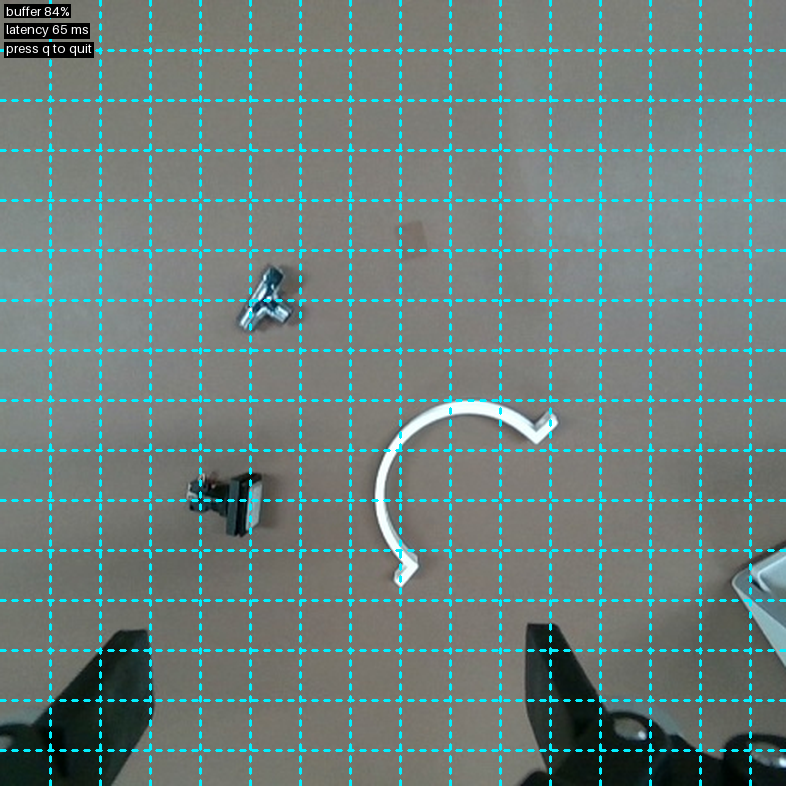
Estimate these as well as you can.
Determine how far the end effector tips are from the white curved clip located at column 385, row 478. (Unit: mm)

398

